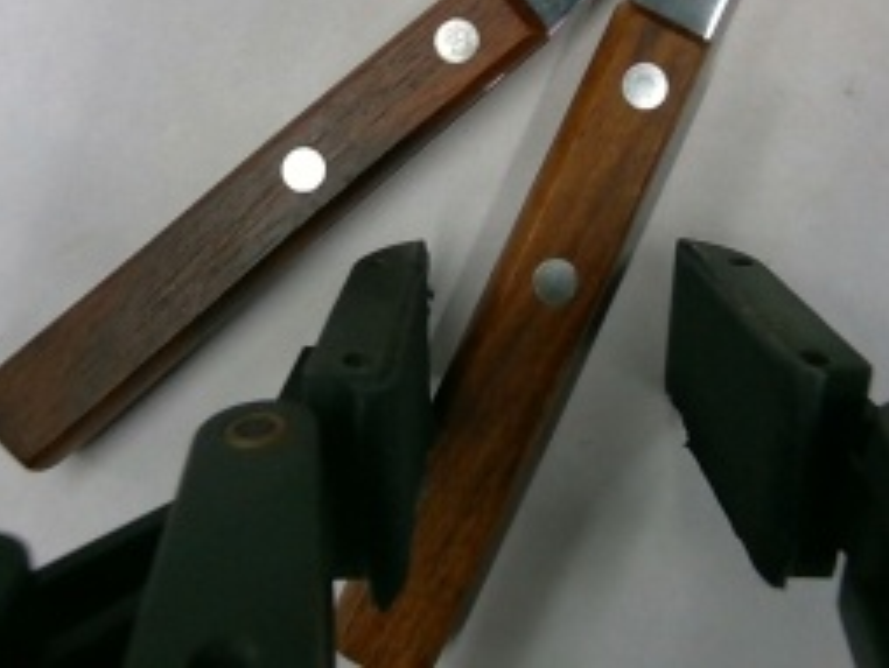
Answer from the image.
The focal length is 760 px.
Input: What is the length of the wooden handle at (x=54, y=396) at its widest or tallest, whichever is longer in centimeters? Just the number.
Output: 9.6
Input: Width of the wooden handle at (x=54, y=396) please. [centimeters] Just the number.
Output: 1.3
